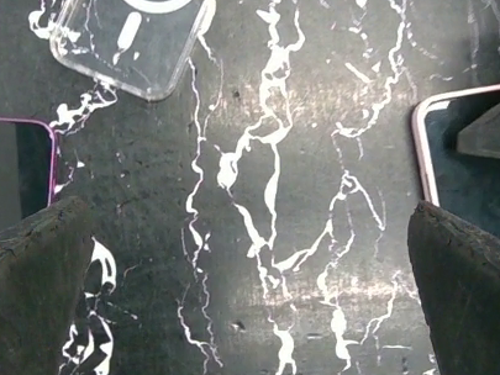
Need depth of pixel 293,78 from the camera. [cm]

31.4

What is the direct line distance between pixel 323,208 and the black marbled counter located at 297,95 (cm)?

6.9

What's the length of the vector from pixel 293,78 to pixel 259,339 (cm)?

15.4

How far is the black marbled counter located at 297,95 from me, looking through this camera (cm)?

31.4

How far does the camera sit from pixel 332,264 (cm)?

31.8

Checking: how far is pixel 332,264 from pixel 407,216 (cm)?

5.3

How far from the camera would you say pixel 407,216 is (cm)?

32.0

